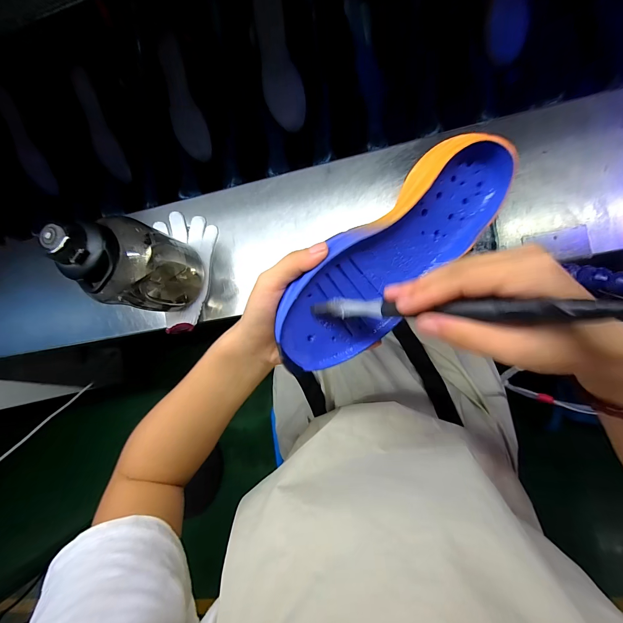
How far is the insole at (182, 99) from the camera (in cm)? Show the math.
Edges: (161, 37), (206, 161)
True span ≈ 26.0 cm
Span in the image = √((206 - 161)² + (161 - 37)²) = 132 px
Focal length ≈ 300 px
Depth = focal length · true span / span in the image = 300 · 26.0 / 132 = 59.1 cm
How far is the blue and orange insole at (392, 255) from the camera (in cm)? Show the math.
Edges: (503, 138), (285, 361)
True span ≈ 26.2 cm
Span in the image = √((503 - 285)² + (361 - 138)²) = 312 px
Depth = focal length · true span / span in the image = 300 · 26.2 / 312 = 25.2 cm
